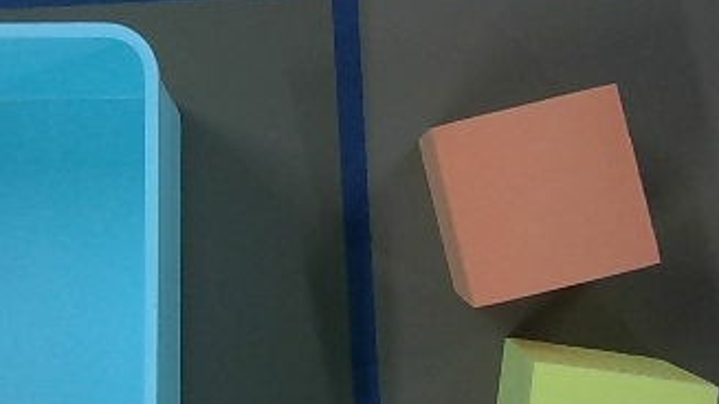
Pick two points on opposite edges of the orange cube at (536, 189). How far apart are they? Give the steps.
Physical span ~ 5.9 cm
Edge pixels: (516, 108), (560, 285)
Span in the image = sqrt((560 - 516)**2 + (285 - 108)**2) = 182 px
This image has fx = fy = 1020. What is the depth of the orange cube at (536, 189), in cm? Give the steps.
Depth = focal length * physical span / span in the image = 1020 * 5.9 / 182 = 33.1 cm
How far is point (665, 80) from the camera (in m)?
0.392
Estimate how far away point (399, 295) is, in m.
0.391
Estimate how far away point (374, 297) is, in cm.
39.1
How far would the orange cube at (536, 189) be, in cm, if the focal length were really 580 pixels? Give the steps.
Depth = focal length * physical span / span in the image = 580 * 5.9 / 182 = 18.8 cm
